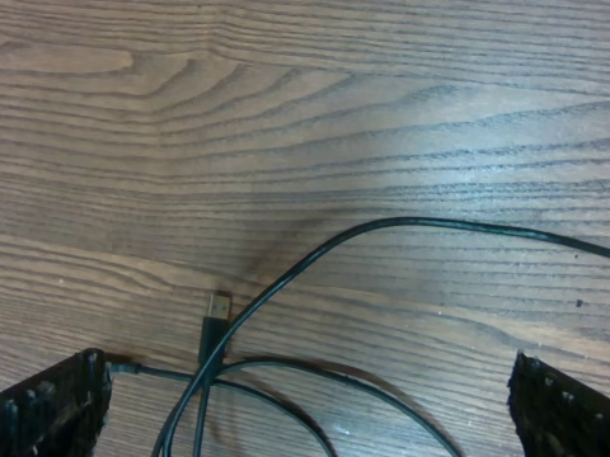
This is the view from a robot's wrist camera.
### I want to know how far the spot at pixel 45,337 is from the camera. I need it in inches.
10.6 in

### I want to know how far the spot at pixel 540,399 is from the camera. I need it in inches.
3.3 in

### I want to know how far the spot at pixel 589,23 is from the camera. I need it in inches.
8.1 in

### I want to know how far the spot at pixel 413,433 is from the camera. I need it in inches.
9.2 in

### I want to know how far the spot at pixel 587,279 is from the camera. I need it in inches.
8.4 in

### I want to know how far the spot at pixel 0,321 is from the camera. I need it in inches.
10.8 in

